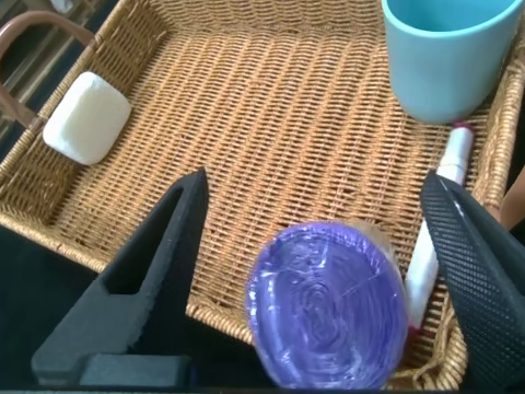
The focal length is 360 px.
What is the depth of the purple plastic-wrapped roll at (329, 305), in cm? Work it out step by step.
Actual size ≈ 6.3 cm
Edge pixels: (246, 305), (405, 305)
Apparent size = 405 - 246 = 159 px
Depth = focal length * actual size / apparent size = 360 * 6.3 / 159 = 14.3 cm
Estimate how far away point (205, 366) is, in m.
0.258
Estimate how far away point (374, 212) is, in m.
0.257
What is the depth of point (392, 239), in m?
0.245
